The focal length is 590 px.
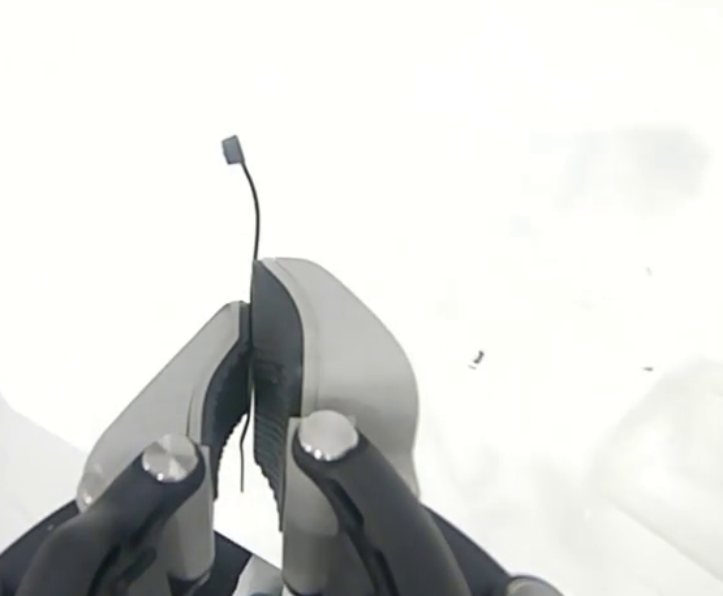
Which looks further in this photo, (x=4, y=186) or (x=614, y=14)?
(x=4, y=186)

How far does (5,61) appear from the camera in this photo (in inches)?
17.39

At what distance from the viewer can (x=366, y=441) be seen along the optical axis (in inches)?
3.53

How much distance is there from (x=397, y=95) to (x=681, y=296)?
165 mm

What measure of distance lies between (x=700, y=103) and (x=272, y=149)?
0.212 meters

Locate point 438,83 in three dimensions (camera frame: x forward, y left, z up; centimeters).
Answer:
(31.3, -3.5, 11.1)

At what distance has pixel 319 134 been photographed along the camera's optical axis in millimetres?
344

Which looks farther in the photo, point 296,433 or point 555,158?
point 555,158

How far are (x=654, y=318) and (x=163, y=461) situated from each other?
0.889 feet

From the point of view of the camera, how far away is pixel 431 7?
12.01 inches

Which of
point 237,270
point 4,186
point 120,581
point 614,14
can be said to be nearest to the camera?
point 120,581

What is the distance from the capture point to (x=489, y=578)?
0.264 ft

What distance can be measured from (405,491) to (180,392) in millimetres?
41

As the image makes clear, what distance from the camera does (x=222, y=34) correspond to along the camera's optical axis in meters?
0.356

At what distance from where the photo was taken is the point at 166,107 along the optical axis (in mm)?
384

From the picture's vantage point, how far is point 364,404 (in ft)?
0.327

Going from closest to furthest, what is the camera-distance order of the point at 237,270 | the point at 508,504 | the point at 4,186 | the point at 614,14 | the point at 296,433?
the point at 296,433 < the point at 614,14 < the point at 508,504 < the point at 237,270 < the point at 4,186

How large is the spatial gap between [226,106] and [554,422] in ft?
0.879

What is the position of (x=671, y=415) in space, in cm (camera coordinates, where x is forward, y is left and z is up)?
(30.5, -13.8, -5.5)

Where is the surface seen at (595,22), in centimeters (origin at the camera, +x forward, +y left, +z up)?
(28.1, -9.8, 12.2)

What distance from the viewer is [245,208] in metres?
0.376

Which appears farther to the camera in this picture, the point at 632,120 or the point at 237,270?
the point at 237,270

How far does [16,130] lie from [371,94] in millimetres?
329
